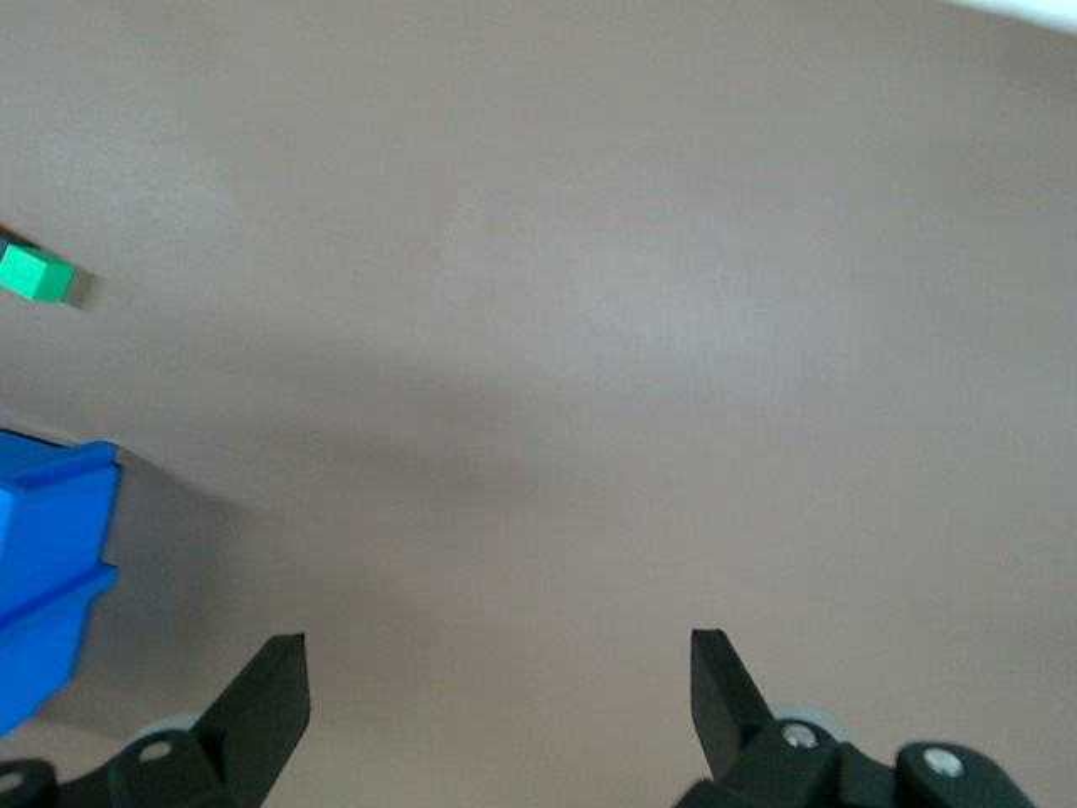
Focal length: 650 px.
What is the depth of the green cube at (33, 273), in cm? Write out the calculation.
Real size ≈ 4.3 cm
Edges: (23, 294), (45, 251)
Size in pixels = √((45 − 23)² + (294 − 251)²) = 48 px
Depth = focal length × real size / size in pixels = 650 × 4.3 / 48 = 58.2 cm
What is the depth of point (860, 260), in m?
0.552
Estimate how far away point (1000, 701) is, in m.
0.594
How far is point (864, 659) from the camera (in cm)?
59.4
